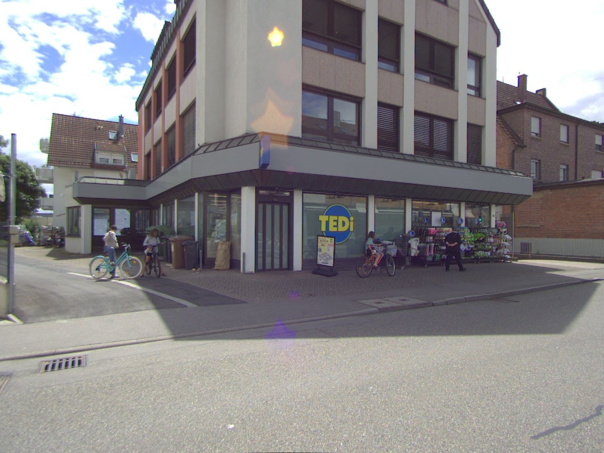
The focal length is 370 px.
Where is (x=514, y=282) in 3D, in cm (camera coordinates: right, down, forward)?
(618, 157, 1098)

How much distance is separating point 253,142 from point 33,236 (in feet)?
91.8

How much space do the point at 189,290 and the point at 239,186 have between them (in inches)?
158

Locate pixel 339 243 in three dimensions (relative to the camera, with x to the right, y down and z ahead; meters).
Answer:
(1.31, 0.58, 13.07)

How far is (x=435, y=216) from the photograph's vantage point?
15578 mm

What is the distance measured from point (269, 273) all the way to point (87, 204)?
1376 centimetres

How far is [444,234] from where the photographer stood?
13588mm

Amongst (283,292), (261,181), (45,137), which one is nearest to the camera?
(283,292)

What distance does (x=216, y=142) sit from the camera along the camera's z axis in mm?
11558

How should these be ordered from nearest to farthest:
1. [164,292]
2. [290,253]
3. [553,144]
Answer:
1. [164,292]
2. [290,253]
3. [553,144]

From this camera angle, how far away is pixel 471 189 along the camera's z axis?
50.2ft

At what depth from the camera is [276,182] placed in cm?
1092

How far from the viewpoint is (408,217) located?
1465 centimetres

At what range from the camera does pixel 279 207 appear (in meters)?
11.9

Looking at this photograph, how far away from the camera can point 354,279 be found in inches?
415

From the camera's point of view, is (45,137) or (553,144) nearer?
(553,144)

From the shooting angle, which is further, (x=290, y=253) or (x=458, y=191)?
(x=458, y=191)

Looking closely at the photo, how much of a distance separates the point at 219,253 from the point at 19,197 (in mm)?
37058

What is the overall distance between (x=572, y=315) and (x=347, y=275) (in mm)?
5523

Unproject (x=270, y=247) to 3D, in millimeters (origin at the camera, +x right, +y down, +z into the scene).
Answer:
(-1025, 643, 11724)

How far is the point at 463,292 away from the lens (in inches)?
365

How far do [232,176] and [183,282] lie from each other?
11.7 ft

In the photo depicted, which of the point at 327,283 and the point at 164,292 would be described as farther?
the point at 327,283
